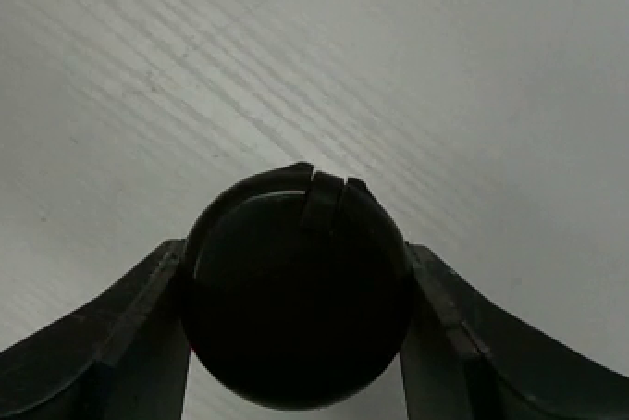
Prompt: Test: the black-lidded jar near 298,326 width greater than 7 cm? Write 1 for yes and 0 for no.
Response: 0

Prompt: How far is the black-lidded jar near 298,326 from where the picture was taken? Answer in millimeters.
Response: 123 mm

